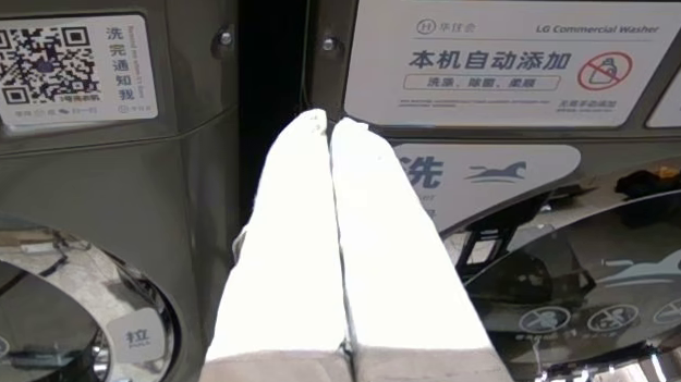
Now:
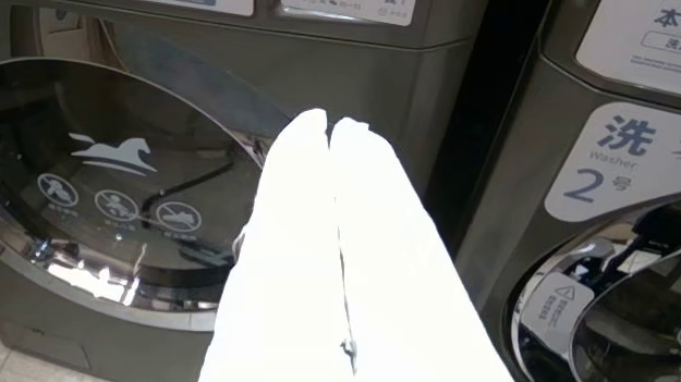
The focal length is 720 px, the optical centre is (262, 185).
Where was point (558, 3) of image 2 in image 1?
[311, 58]
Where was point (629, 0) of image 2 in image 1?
[378, 49]
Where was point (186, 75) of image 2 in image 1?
out of view
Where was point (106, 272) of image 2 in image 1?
out of view
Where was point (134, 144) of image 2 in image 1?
out of view
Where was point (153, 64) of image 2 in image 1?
out of view
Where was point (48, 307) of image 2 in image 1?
out of view
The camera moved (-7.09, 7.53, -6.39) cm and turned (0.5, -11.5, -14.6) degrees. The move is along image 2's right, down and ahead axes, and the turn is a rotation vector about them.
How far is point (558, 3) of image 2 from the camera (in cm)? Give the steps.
In image 1: (311, 58)
Lens distortion: small
Without the rotation = (311, 58) rotated by (-0.5, 11.5, 14.6) degrees = (490, 95)
Parallax in y = 95 − 3 = 92 px
Pixels from centre = 95 − 185 = -90 px
Depth = (focal length × move down − pixels from centre × move ahead) ÷ parallax = (720 × 7.53 − (-90) × (-6.39)) ÷ 92 = (5421.6 − 575.1) ÷ 92 = 4846.5 ÷ 92 = 52.7 cm
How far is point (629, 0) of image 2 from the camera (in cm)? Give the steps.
In image 1: (378, 49)
Lens distortion: small
Without the rotation = (378, 49) rotated by (-0.5, 11.5, 14.6) degrees = (564, 102)
Parallax in y = 102 − 0 = 102 px
Pixels from centre = 102 − 185 = -83 px
Depth = (focal length × move down − pixels from centre × move ahead) ÷ parallax = (720 × 7.53 − (-83) × (-6.39)) ÷ 102 = (5421.6 − 530.37) ÷ 102 = 4891.23 ÷ 102 = 48.0 cm
